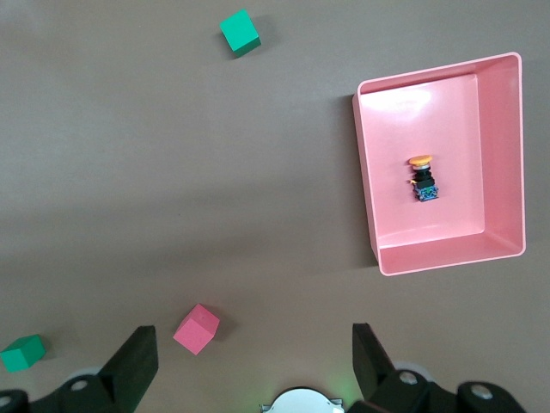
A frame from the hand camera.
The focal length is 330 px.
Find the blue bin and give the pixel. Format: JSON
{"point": null}
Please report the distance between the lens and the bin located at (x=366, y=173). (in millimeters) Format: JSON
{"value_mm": 578}
